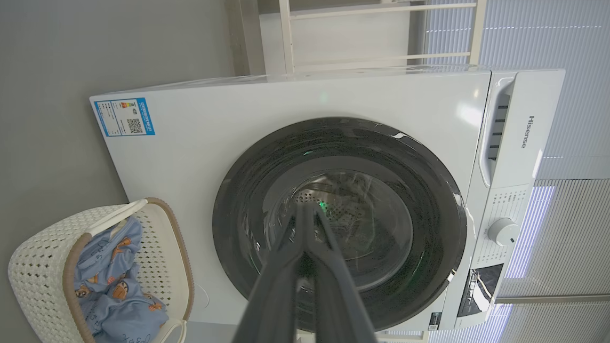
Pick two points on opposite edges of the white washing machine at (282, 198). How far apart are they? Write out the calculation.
Real span: about 75.0 cm
Opposite edges: (129, 198), (528, 198)
Span in the image = 528 - 129 = 399 px
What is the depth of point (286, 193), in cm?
50.0
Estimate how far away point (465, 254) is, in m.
0.506
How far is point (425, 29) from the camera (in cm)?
99.0
